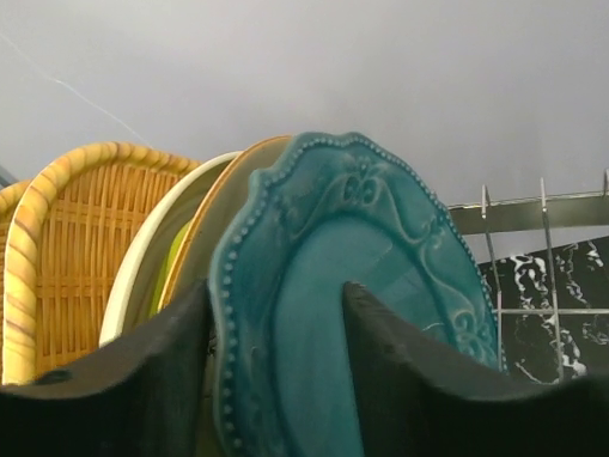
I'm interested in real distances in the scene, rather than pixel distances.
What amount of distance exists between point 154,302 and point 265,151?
7.7 centimetres

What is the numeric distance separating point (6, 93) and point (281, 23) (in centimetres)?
30.5

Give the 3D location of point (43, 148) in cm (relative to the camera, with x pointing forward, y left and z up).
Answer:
(53.7, 30.8, 9.4)

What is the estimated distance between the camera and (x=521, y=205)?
27.9 centimetres

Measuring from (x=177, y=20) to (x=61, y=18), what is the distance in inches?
4.27

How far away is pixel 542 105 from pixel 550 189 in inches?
5.14

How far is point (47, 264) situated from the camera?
0.186 m

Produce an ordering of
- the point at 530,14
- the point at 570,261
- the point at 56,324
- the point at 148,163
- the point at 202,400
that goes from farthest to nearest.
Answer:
the point at 570,261 → the point at 530,14 → the point at 148,163 → the point at 56,324 → the point at 202,400

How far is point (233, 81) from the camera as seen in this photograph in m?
0.468

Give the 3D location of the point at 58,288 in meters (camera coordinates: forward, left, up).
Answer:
(0.190, 0.103, -0.025)

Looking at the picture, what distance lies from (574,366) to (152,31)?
22.91 inches

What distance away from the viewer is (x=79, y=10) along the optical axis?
0.415 meters

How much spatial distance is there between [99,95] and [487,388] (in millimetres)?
505

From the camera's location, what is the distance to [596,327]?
563 mm

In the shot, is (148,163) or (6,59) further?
(6,59)

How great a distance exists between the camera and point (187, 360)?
0.105 meters

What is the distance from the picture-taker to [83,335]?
200 mm

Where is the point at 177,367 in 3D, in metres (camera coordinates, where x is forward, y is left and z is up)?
(0.096, 0.026, -0.029)

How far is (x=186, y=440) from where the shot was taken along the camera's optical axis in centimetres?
10.5

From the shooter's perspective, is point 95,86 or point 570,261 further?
point 570,261

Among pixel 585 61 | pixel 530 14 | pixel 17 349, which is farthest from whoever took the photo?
pixel 585 61

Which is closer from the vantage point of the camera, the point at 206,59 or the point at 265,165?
the point at 265,165

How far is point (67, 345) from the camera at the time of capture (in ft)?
0.631
